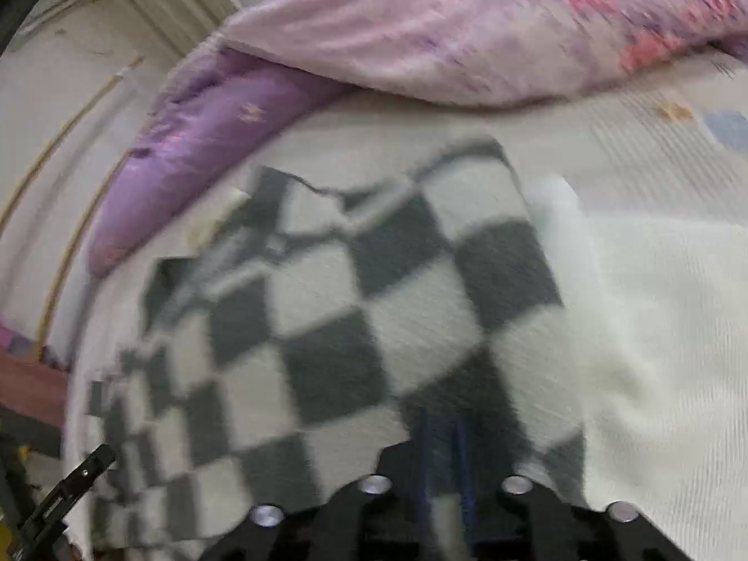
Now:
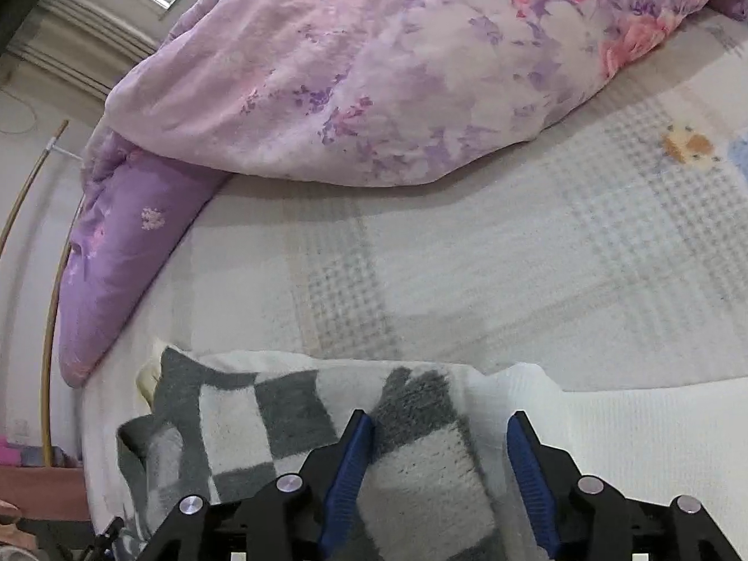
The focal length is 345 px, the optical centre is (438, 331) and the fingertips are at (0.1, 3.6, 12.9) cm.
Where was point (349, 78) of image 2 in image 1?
[460, 36]
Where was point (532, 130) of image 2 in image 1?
[571, 86]
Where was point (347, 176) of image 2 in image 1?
[445, 91]
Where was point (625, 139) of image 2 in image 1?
[631, 104]
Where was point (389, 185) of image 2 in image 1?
[472, 103]
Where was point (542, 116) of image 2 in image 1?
[578, 80]
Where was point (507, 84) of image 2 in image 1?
[559, 55]
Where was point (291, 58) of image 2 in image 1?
[419, 17]
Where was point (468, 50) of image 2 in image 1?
[539, 31]
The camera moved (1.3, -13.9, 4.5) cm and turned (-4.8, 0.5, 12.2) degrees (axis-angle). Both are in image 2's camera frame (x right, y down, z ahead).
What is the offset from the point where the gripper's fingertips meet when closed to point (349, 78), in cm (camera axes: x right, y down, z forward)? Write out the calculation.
Same point in image 1: (460, 36)
Lens distortion: too large to triangulate
Estimated depth ≈ 16.6 cm
Right of the camera ≈ -5.5 cm
Down from the camera ≈ -15.7 cm
From the fingertips = (right, down, depth) - fingertips = (-5.5, -15.7, 16.6) - (0.1, 3.6, 12.9) = (-5.6, -19.3, 3.7) cm
Between the fingers? no
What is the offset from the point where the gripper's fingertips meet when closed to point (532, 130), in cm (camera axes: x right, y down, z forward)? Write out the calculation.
Same point in image 1: (571, 86)
Lens distortion: too large to triangulate
Estimated depth ≈ 17.1 cm
Right of the camera ≈ 5.5 cm
Down from the camera ≈ -11.8 cm
From the fingertips = (right, down, depth) - fingertips = (5.5, -11.8, 17.1) - (0.1, 3.6, 12.9) = (5.4, -15.4, 4.2) cm
Between the fingers? no
